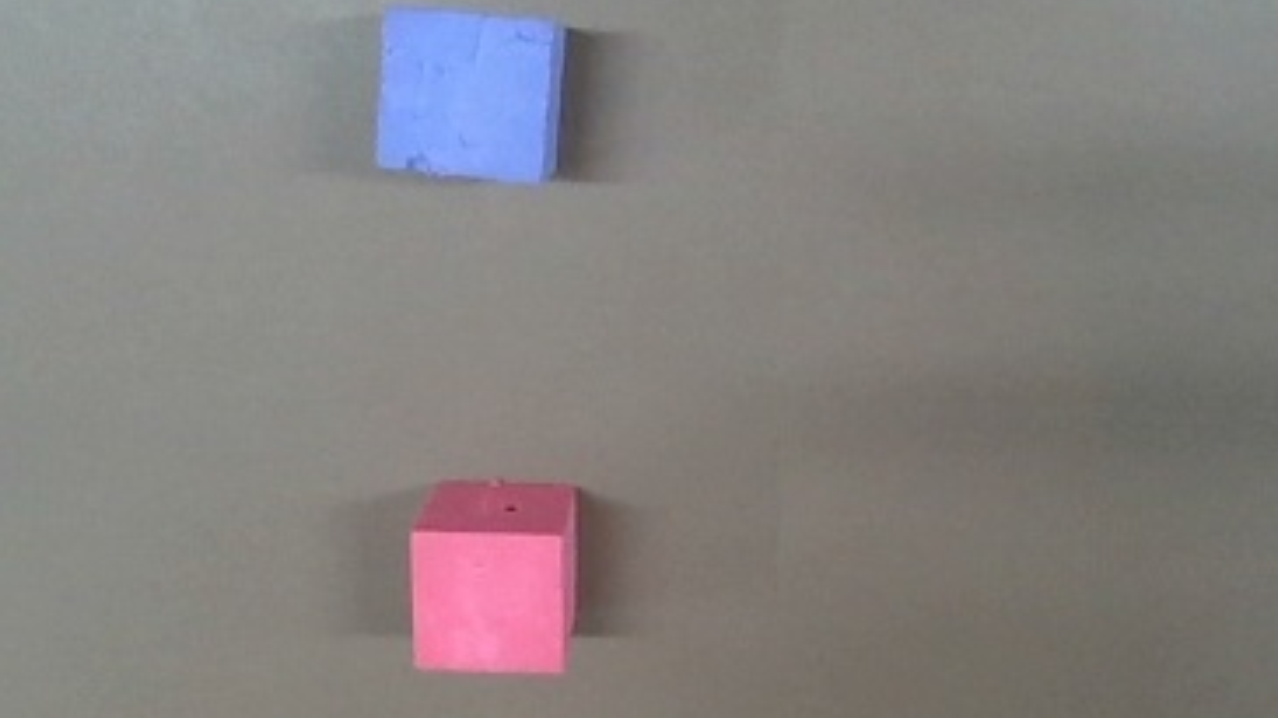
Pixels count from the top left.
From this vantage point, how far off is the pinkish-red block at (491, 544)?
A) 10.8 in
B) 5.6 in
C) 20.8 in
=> C) 20.8 in
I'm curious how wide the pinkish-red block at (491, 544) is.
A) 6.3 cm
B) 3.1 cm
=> A) 6.3 cm
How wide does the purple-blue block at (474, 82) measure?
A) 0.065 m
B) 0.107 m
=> A) 0.065 m
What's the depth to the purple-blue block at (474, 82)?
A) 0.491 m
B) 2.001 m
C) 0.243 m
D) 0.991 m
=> A) 0.491 m
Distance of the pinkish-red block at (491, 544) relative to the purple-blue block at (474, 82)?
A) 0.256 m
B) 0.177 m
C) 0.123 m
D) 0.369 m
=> B) 0.177 m
